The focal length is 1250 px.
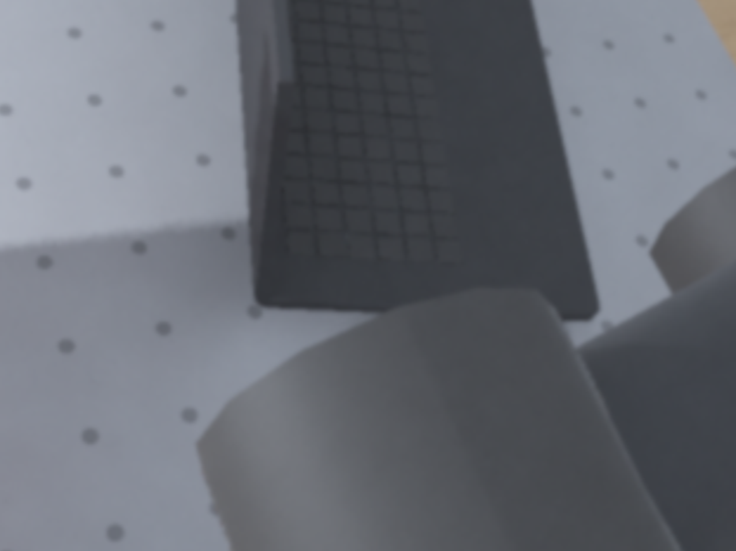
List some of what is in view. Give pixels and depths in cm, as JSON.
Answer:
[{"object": "laptop", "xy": [389, 102], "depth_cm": 83.3}]

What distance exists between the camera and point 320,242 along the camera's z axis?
2.496ft

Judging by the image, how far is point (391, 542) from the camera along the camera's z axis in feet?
0.814

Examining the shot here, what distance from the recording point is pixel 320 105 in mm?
817

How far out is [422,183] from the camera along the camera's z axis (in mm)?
807

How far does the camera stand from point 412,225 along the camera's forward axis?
78.6cm

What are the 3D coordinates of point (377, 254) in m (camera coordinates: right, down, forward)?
(0.006, -0.013, 0.769)

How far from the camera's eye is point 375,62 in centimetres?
84.9

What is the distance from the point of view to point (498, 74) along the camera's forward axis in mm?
875

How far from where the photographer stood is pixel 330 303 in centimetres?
74.3
